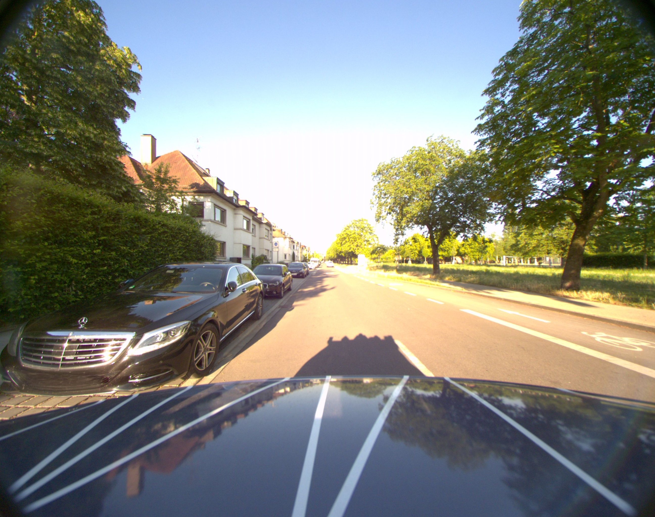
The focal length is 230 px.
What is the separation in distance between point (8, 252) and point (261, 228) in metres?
29.0

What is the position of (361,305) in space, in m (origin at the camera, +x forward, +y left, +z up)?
(8.53, -1.23, -1.64)

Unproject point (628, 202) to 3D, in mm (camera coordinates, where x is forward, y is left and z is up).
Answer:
(8733, -11368, 2240)

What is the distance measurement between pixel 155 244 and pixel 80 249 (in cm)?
245

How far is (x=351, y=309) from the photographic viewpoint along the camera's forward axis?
792cm

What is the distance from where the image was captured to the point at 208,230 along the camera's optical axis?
18.4 metres

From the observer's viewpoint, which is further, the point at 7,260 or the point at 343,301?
the point at 343,301

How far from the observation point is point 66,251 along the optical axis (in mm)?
5114

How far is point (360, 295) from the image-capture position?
10788 mm

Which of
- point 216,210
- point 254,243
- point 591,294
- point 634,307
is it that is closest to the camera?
point 634,307

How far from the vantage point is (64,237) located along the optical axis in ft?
16.6

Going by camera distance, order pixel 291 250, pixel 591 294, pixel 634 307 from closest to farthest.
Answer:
1. pixel 634 307
2. pixel 591 294
3. pixel 291 250

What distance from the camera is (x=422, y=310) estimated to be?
7.25 m

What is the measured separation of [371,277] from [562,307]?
556 inches

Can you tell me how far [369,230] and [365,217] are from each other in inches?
151

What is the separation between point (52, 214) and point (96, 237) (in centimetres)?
99

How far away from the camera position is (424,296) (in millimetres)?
9923

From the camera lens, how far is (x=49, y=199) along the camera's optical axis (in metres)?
4.69

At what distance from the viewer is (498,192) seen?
10096 millimetres

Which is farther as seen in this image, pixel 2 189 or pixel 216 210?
pixel 216 210

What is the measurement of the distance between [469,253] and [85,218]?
80.4 meters

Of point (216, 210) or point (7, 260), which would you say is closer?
point (7, 260)

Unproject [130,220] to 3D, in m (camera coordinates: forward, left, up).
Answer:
(7.11, 6.14, 1.27)
